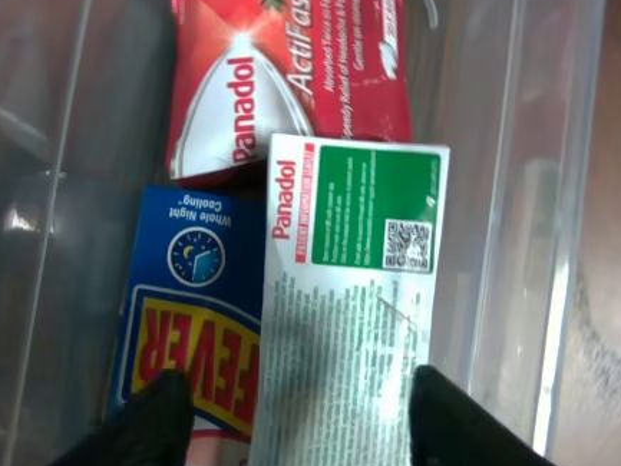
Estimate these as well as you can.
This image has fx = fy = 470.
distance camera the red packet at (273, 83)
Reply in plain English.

The camera is separated from the red packet at (273, 83) by 15.1 cm.

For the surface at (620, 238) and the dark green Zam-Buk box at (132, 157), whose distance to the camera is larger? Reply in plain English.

I don't see a dark green Zam-Buk box.

